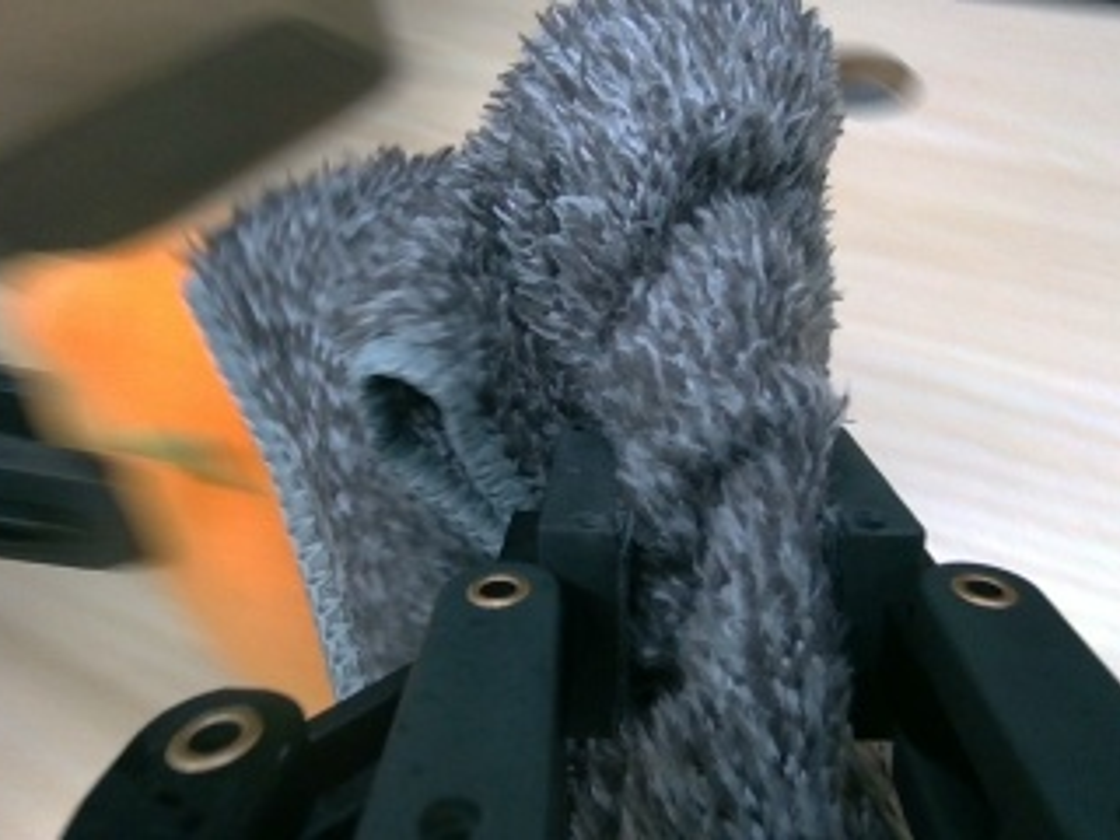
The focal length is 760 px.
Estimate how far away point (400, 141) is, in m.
0.34
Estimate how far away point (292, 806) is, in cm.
5.8
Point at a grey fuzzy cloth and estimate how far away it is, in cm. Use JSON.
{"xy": [512, 288], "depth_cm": 8.8}
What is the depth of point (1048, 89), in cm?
31.8
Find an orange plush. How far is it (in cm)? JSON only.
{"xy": [117, 404], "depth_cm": 14.9}
